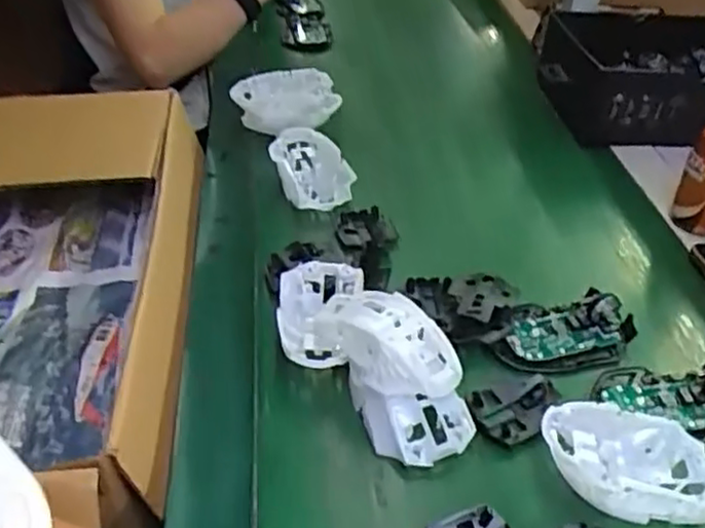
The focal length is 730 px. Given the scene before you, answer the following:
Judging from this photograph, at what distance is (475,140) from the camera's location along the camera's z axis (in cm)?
113.7

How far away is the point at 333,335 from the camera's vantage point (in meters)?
0.533

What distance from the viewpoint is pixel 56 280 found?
2.271 feet

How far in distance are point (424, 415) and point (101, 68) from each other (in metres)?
0.980

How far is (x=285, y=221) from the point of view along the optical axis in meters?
0.724

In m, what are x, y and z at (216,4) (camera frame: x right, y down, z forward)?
(-0.210, -0.399, 1.117)

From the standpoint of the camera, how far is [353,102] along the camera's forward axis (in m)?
1.075

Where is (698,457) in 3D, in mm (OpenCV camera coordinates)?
(224, 126, 470)

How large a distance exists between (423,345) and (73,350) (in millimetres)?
292

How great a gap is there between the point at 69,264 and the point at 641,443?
0.537 meters

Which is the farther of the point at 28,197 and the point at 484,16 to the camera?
the point at 484,16

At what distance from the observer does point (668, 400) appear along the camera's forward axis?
0.517m

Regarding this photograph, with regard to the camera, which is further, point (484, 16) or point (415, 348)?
point (484, 16)

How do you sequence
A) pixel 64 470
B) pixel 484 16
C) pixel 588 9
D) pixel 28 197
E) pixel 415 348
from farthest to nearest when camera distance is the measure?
1. pixel 484 16
2. pixel 588 9
3. pixel 28 197
4. pixel 415 348
5. pixel 64 470

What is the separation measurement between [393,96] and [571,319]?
24.47 inches

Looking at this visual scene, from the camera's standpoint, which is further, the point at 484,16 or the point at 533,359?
the point at 484,16

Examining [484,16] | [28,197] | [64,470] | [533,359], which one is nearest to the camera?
[64,470]

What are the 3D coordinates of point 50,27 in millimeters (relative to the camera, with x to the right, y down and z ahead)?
(-510, -401, 1228)

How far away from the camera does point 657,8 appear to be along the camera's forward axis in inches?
37.71

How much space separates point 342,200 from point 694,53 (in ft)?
1.637

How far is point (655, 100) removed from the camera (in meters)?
0.782

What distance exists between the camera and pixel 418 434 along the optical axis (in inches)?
18.93

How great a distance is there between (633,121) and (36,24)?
3.241ft
